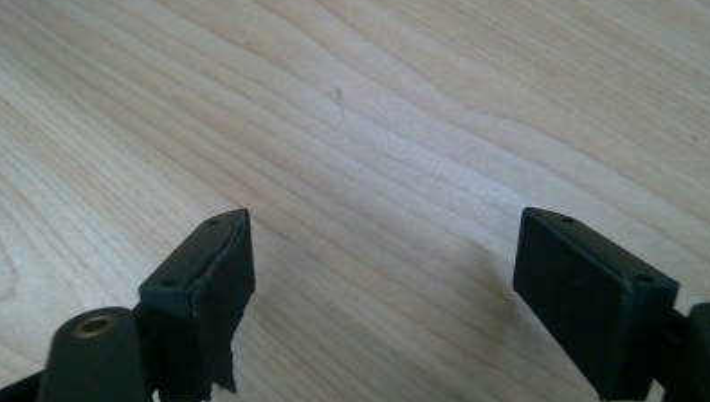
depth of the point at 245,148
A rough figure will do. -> 12 cm
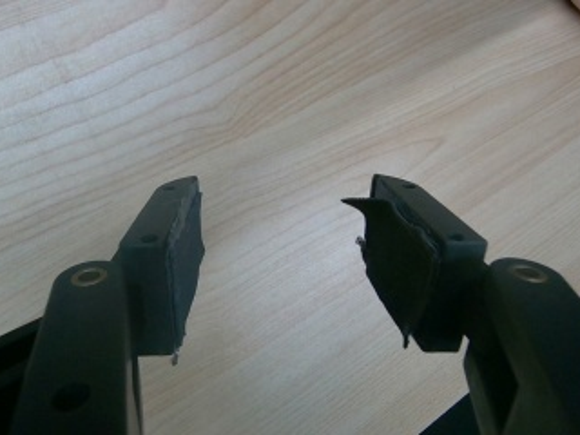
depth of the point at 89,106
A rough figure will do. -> 17 cm
